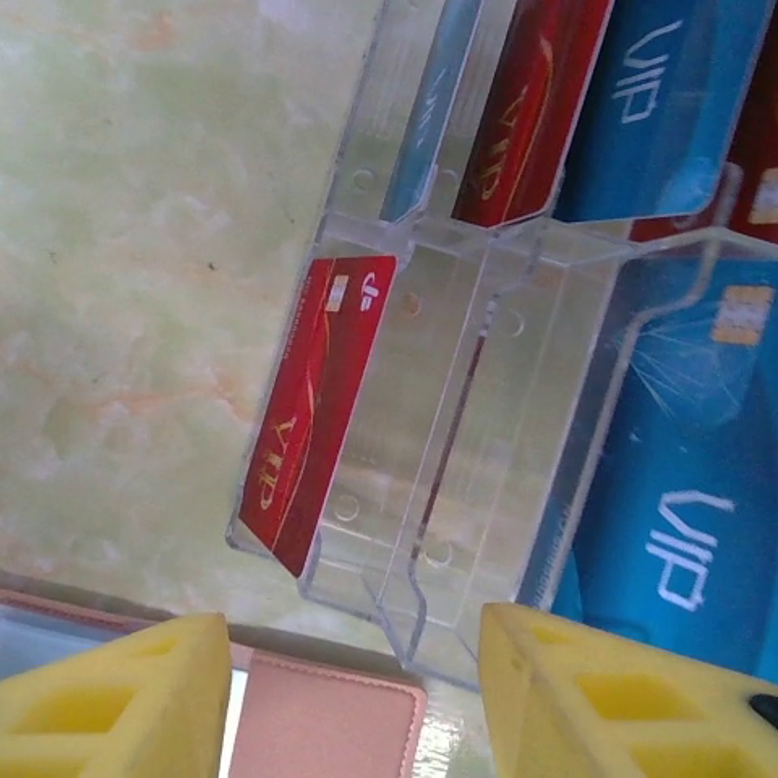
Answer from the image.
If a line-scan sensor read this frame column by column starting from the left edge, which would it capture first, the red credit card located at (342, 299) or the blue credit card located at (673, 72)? the red credit card
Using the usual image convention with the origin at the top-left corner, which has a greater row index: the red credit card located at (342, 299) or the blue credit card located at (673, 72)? the red credit card
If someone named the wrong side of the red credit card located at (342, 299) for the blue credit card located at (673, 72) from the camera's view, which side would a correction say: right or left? right
